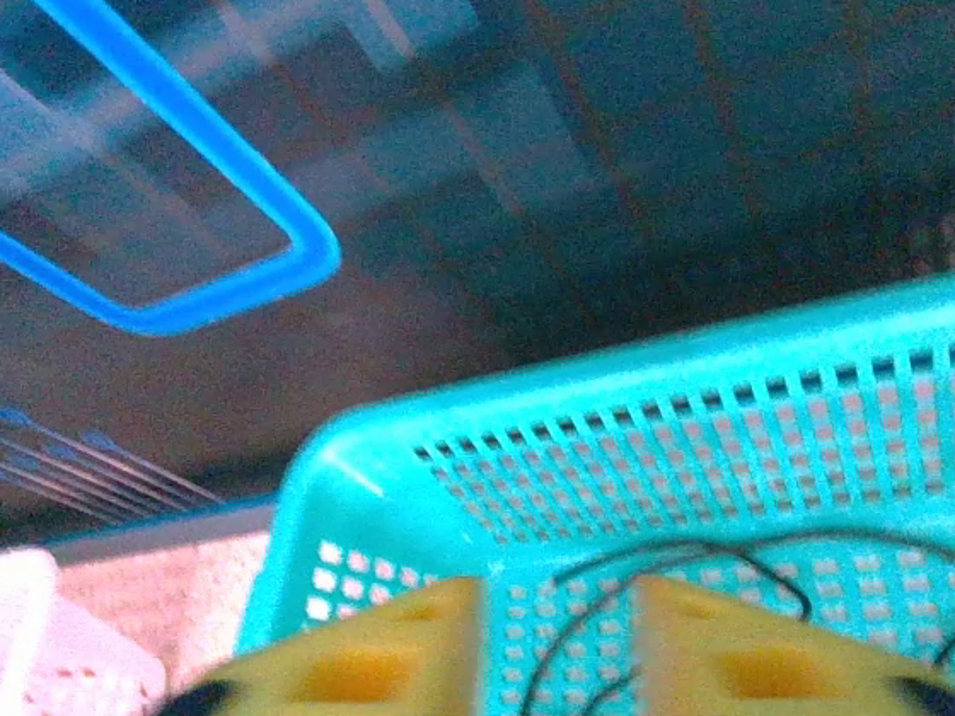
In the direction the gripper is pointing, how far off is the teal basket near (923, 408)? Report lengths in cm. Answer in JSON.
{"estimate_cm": 11.7}
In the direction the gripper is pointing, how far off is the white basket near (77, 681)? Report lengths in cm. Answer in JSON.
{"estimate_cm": 14.7}
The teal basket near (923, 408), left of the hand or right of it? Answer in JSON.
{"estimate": "right"}
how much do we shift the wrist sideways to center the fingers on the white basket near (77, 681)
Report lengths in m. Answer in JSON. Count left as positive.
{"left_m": 0.227}
